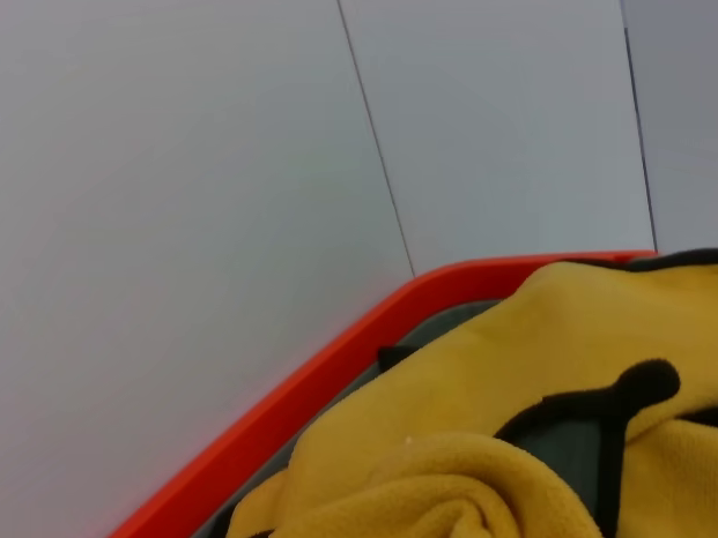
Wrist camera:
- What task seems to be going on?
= It's not clear, but it may involve handling the soft yellow fabric item with black trim.
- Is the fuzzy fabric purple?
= No, it's yellow.
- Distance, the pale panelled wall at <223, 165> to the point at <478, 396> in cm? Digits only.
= 16
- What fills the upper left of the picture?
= It is a plain, pale wall or panel surface.
